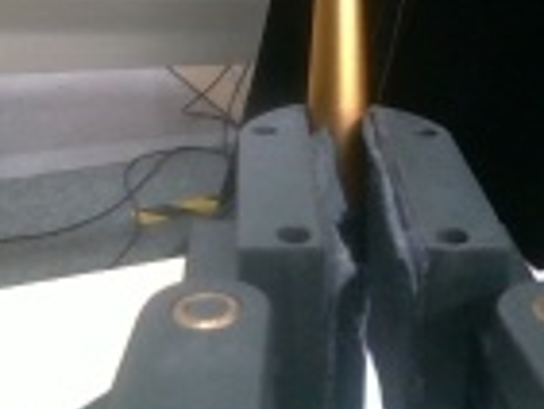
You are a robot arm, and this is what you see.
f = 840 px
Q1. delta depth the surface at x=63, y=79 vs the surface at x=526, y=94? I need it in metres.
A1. 0.57 m

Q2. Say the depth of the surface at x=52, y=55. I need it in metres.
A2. 1.62 m

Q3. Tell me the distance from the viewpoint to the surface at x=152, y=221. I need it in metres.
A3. 1.76 m

